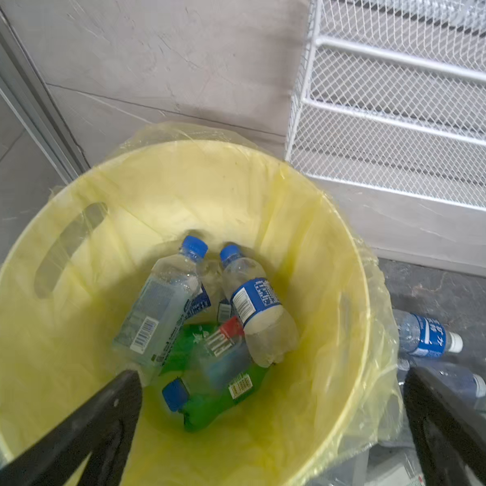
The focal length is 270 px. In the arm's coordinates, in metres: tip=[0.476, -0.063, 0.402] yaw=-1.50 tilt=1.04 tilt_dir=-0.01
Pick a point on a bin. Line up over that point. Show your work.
Bin: at (315, 268)
Going straight down, the gripper lands at: (240, 409)
Error right in the picture ≈ 0.070 m
Error up in the picture ≈ 0.119 m
Picture right, in the arm's axes = (cos(yaw), sin(yaw)) = (cos(-1.50), sin(-1.50)) = (0.071, -0.997)
Picture up, in the arm's axes = (-sin(yaw), cos(yaw)) = (0.997, 0.071)
Move = error right × picture right + error up × picture up = 0.070 × (0.071, -0.997) + 0.119 × (0.997, 0.071) = (0.124, -0.061) m
Goal = tip + move = (0.476, -0.063) + (0.124, -0.061) = (0.600, -0.124) m
Distance to move = √(0.124² + (-0.061)²) = 0.138 m
Lined up before the move (within 0.02 m)? 0.138 ≥ 0.02, so no
